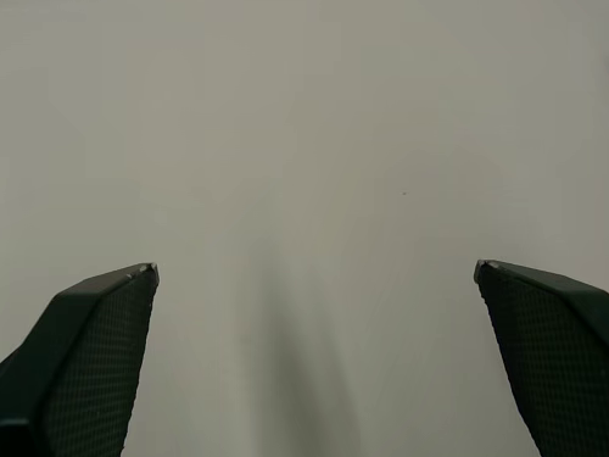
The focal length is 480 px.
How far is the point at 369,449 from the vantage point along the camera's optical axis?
0.152m

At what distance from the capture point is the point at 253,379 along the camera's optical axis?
6.51 inches

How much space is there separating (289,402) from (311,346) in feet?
0.068

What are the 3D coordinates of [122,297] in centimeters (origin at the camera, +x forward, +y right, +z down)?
(7.9, -3.1, 1.2)

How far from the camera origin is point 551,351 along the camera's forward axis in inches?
3.01

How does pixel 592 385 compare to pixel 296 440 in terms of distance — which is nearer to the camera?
pixel 592 385

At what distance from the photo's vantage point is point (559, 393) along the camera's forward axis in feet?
0.244

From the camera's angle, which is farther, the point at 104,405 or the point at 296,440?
the point at 296,440

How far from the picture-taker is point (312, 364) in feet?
0.548

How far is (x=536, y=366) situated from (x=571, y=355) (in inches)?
0.43

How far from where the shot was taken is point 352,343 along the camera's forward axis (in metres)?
0.170

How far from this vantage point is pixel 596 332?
6.7 cm

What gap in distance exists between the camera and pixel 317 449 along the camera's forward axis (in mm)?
154

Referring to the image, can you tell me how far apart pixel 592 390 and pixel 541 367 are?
0.013m

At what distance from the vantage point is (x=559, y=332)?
0.243 ft

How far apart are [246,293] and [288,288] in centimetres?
1.6

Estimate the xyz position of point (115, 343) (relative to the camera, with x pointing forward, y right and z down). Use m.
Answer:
(0.075, -0.031, 0.018)

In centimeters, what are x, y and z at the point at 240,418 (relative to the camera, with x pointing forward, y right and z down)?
(15.9, -2.2, 6.4)

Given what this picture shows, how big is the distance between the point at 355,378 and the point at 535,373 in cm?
8.9

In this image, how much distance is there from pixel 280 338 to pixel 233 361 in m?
0.019
